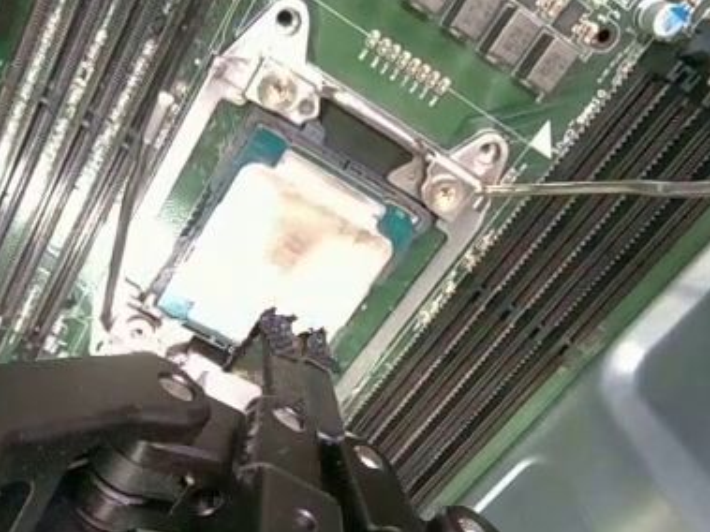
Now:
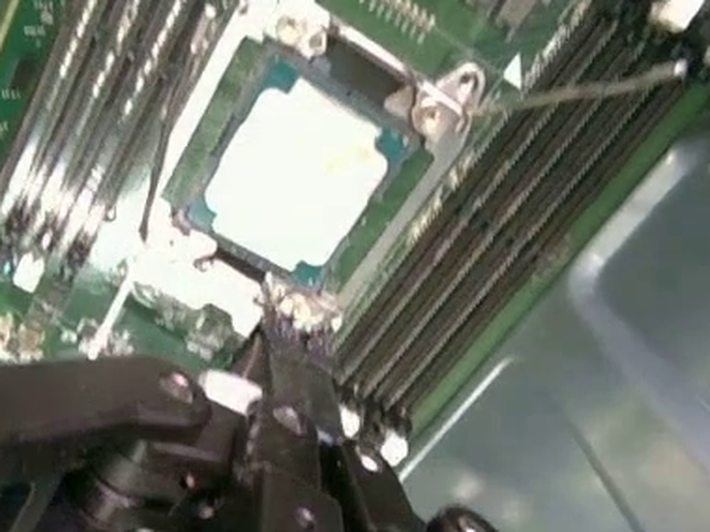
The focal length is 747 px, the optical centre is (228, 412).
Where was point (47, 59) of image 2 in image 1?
out of view
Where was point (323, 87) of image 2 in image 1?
[315, 158]
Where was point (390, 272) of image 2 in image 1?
[395, 361]
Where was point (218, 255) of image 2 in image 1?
[194, 346]
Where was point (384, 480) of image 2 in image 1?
on the gripper
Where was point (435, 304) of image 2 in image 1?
[446, 396]
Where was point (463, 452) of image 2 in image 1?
out of view
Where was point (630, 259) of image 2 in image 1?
[677, 356]
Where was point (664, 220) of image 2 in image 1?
out of view
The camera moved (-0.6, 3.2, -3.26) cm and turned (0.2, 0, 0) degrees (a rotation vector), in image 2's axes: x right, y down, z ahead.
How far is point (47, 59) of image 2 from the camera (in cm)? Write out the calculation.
Same point in image 1: out of view, so can't triangulate
Estimated depth ≈ 20.2 cm
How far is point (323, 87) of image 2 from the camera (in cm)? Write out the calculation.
Same point in image 1: (315, 158)
Lens distortion: small
Corrected for the turn = (315, 158) rotated by (-0.2, 0, 0) degrees = (315, 161)
Shift in y = 161 − 87 = 74 px
Pixels from centre = 161 − 412 = -251 px
Depth = (focal length × move down − pixels from centre × move ahead) ÷ shift = (747 × 3.2 − (-251) × (-3.26)) ÷ 74 = (2390.4 − 818.26) ÷ 74 = 1572.14 ÷ 74 = 21.2 cm
